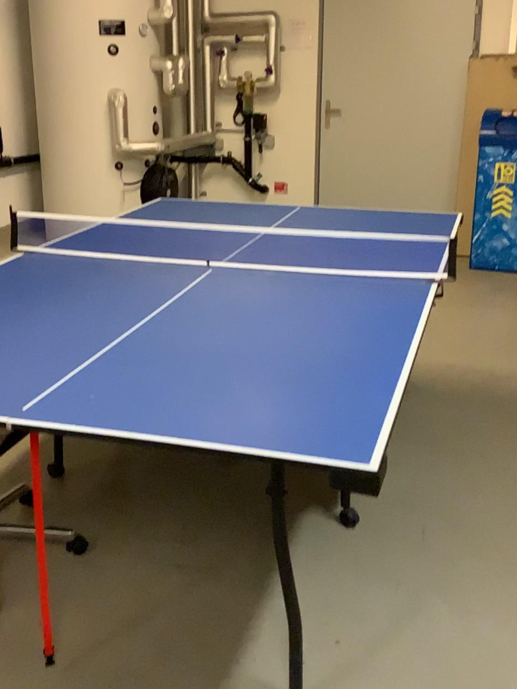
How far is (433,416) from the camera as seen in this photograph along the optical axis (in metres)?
3.66

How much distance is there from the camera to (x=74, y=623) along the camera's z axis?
2364 mm

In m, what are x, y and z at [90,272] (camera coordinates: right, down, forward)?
(-0.56, -0.24, 2.89)

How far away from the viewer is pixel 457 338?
4629 millimetres

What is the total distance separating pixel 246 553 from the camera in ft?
8.91

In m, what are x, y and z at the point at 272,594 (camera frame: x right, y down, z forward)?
(0.04, 0.70, 2.51)

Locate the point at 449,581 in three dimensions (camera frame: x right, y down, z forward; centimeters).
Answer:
(55, 68, 256)

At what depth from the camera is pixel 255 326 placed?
236 cm

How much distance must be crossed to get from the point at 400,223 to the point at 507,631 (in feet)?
5.38

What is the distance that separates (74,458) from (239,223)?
3.55ft

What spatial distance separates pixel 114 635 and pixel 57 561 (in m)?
0.39

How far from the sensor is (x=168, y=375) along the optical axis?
6.59 feet

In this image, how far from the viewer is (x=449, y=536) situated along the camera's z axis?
280 centimetres

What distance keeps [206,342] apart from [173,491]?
1.01 meters

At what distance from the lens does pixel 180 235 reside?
3.08 metres

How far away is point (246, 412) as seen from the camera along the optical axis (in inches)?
71.6
